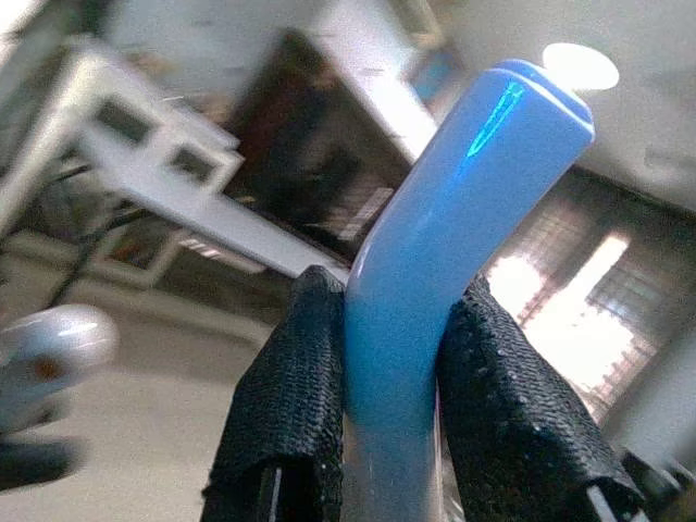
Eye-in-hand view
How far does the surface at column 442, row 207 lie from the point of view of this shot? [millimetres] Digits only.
76
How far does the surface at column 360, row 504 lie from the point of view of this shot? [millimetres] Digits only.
85
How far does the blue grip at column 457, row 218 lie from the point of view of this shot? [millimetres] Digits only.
76
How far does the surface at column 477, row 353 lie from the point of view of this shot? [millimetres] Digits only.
68
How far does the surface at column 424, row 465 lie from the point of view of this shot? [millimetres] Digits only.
83
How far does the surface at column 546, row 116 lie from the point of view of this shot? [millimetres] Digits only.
73
